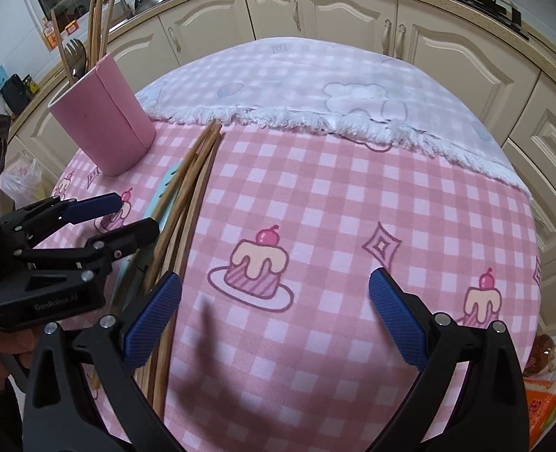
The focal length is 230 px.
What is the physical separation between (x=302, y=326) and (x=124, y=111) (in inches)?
8.93

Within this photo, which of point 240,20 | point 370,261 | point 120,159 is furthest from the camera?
point 240,20

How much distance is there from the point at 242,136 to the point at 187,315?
0.148 meters

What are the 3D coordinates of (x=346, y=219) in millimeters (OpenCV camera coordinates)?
(43, -4, 145)

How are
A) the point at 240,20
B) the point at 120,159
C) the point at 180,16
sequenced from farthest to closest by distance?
1. the point at 240,20
2. the point at 180,16
3. the point at 120,159

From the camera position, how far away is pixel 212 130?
0.629ft

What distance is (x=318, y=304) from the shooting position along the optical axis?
126 mm

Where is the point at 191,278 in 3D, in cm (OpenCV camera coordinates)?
(-5.6, 3.5, 14.4)

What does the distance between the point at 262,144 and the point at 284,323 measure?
13.6 centimetres

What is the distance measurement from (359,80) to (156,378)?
1.031ft

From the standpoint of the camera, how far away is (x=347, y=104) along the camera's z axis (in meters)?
0.185

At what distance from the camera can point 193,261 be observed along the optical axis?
149mm

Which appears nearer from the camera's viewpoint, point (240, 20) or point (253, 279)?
point (253, 279)

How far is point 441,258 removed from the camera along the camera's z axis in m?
0.122

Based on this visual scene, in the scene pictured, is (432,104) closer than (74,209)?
No

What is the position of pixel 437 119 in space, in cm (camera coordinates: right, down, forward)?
(15.0, -9.5, 16.4)

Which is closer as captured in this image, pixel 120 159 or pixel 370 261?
pixel 370 261

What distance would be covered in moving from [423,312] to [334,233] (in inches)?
3.06

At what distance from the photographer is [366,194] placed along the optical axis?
15.0cm

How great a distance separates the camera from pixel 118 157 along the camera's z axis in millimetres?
185

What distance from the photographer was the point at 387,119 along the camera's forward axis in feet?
0.557

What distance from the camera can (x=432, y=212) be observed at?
5.32 inches

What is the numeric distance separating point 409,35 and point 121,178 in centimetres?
70.8
